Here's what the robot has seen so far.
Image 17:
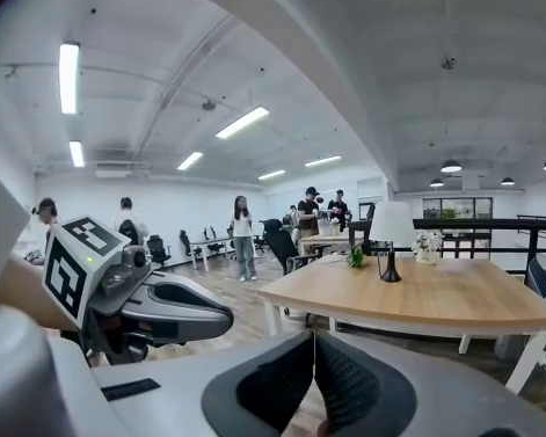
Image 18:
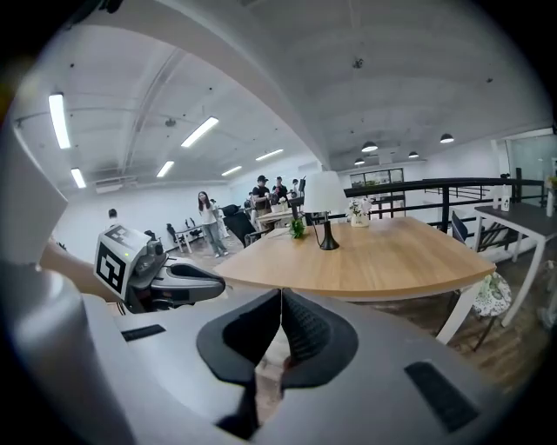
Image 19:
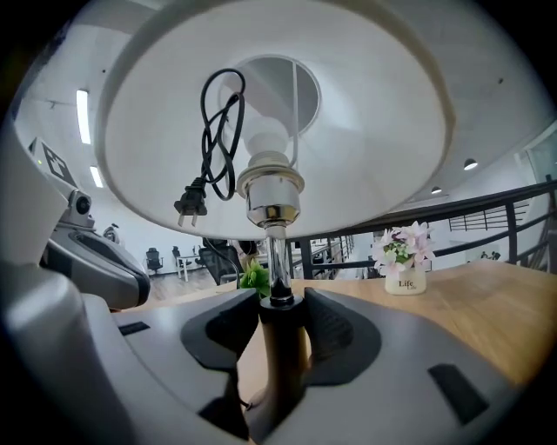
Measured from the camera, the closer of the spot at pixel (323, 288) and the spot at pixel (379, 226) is the spot at pixel (323, 288).
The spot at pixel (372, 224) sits 612 mm from the camera.
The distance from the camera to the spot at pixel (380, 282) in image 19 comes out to 399 mm.
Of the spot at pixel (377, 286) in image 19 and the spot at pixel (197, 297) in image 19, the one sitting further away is the spot at pixel (197, 297) in image 19.
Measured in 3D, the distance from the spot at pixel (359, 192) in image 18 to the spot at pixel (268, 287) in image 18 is 1117 mm.
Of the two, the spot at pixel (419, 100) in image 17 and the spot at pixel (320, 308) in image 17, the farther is the spot at pixel (419, 100) in image 17.
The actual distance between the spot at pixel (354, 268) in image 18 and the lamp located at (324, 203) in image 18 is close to 291 mm.
